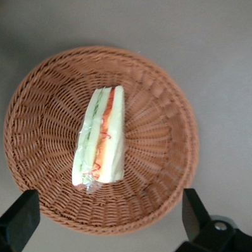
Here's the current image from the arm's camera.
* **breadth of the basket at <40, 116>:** 29.3 cm
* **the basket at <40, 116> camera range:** 39.8 cm
